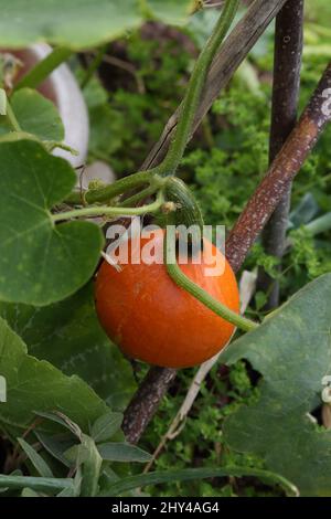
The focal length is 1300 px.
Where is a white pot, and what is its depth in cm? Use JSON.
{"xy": [62, 101], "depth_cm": 198.1}
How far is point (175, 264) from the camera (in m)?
1.295
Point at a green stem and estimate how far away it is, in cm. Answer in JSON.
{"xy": [109, 211], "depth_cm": 122.6}
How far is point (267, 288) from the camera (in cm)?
173.1
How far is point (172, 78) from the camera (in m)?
2.283
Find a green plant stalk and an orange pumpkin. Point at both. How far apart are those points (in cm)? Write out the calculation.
Green plant stalk: at (195, 475), depth ≈ 124.6 cm
Orange pumpkin: at (164, 310), depth ≈ 131.2 cm
Difference across the image ≈ 15.7 cm
Depth difference = 131.2 − 124.6 = 6.6 cm
Distance = √(difference across the image² + depth difference²) = √(15.7² + 6.6²) = 17.0 cm
